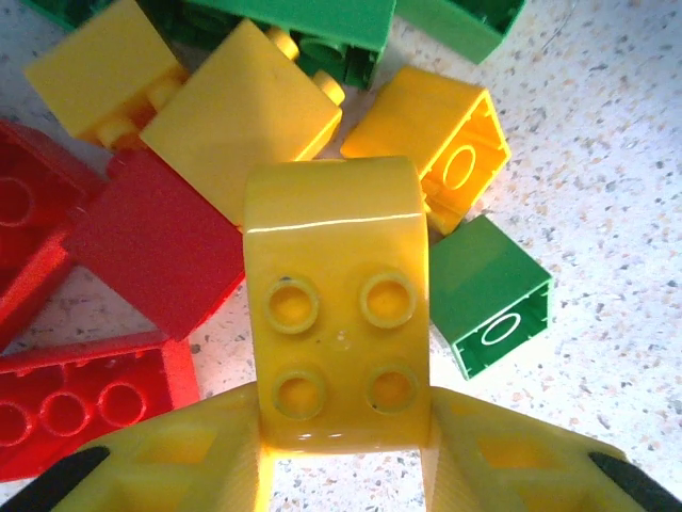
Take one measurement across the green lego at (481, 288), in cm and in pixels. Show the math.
Real size: about 4.0 cm
Edge pixels: (447, 237), (519, 345)
Apparent size = sqrt((519 - 447)^2 + (345 - 237)^2) = 130 px
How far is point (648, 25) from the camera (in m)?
0.132
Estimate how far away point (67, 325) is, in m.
0.132
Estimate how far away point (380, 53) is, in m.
0.101
